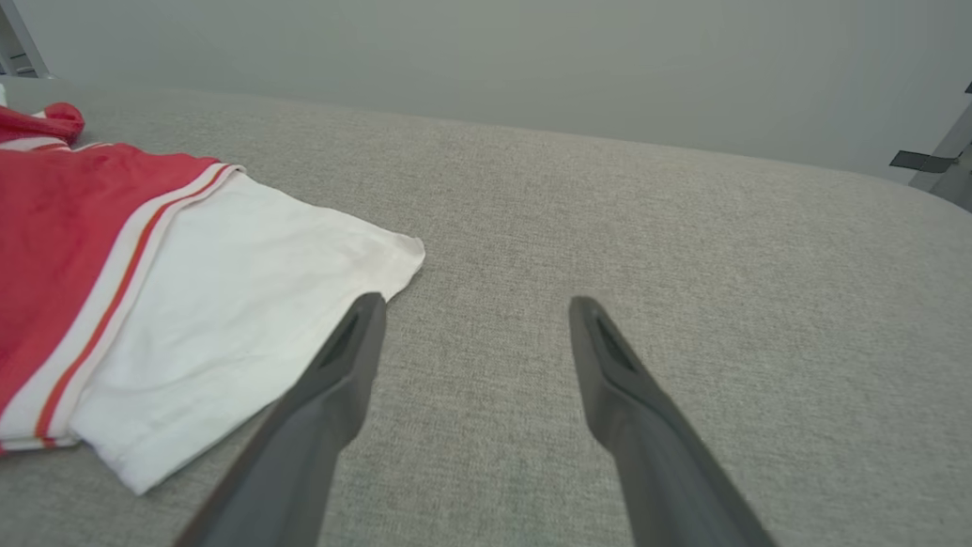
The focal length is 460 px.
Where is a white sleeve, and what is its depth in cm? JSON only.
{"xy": [236, 304], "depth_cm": 18.4}
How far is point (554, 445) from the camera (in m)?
0.15
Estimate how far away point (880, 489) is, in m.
0.15
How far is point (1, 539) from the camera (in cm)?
12.6
